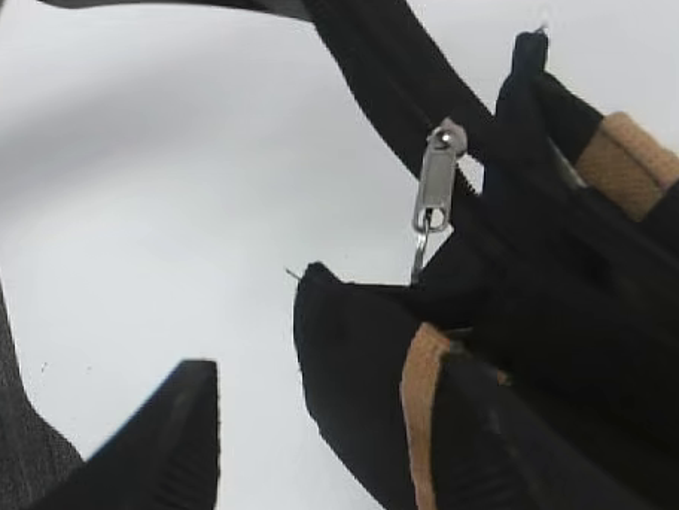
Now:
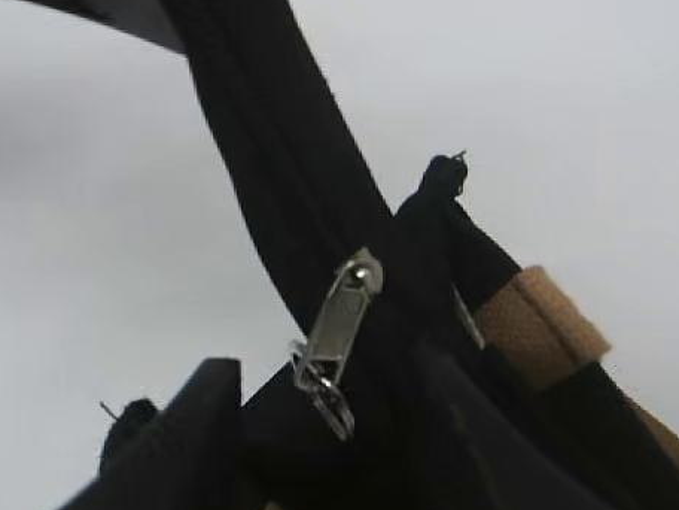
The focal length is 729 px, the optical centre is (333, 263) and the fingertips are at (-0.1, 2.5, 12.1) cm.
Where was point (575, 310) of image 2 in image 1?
[655, 143]
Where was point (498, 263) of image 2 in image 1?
[585, 116]
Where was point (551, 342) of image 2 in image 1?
[640, 175]
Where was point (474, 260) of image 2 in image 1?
[565, 117]
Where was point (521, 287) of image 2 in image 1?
[607, 132]
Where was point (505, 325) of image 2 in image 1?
[601, 169]
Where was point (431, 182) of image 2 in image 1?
[519, 58]
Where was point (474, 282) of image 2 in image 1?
[569, 136]
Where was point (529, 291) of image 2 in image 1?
[614, 134]
